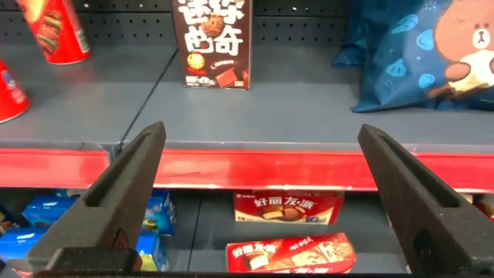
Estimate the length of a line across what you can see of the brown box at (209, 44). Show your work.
Real span ≈ 9.2 cm
Edges: (178, 44), (250, 44)
Span in the image = 250 - 178 = 72 px
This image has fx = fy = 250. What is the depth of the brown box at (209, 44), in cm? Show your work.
Distance = focal length · real span / span in the image = 250 · 9.2 / 72 = 31.9 cm
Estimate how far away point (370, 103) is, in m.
0.301
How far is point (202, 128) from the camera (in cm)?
27.8
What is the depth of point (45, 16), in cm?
36.4
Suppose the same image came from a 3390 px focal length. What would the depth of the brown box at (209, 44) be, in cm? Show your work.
Distance = focal length · real span / span in the image = 3390 · 9.2 / 72 = 433.2 cm
